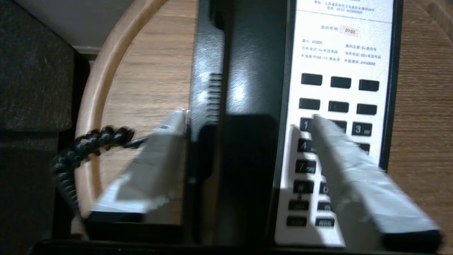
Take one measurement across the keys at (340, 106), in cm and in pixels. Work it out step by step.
True size ≈ 1.6 cm
Edge pixels: (328, 105), (348, 107)
Apparent size = √((348 - 328)² + (107 - 105)²) = 20 px
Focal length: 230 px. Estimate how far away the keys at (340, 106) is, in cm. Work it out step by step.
Distance from the camera = focal length · true size / apparent size = 230 · 1.6 / 20 = 18.4 cm
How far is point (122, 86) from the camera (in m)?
0.202
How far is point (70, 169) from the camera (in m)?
0.178
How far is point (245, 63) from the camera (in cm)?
16.4
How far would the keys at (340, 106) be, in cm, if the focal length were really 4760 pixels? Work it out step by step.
Distance from the camera = focal length · true size / apparent size = 4760 · 1.6 / 20 = 380.8 cm
